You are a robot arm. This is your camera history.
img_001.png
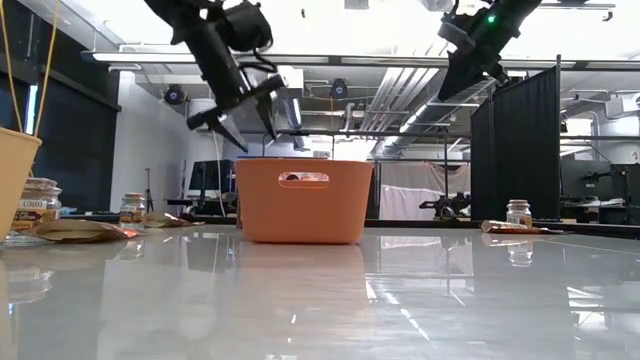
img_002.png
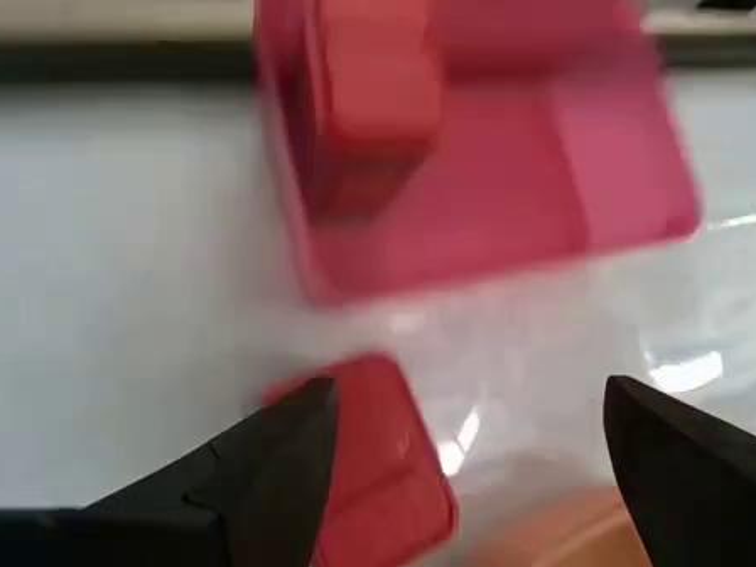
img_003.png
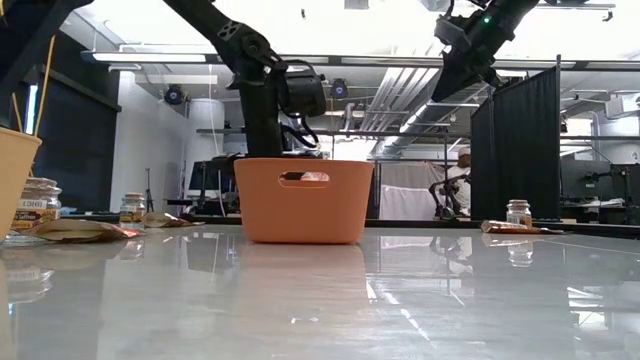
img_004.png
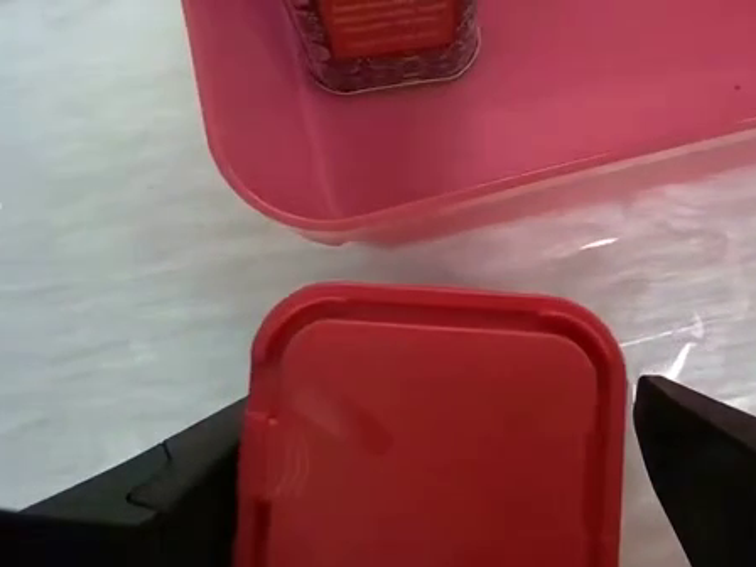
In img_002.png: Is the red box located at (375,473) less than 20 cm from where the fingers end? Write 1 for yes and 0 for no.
1
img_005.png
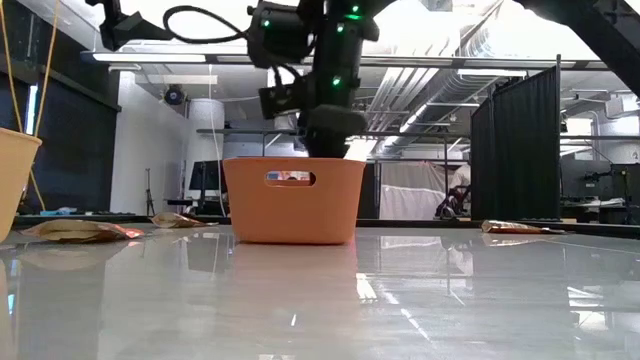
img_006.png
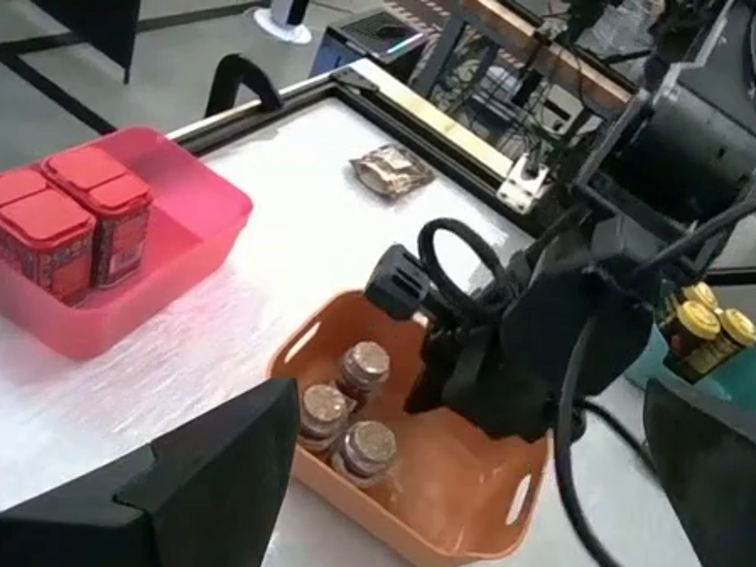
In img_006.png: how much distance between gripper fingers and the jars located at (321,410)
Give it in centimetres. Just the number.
27.5
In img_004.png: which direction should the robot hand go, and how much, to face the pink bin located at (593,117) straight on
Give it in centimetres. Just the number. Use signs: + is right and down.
3.6, -5.4
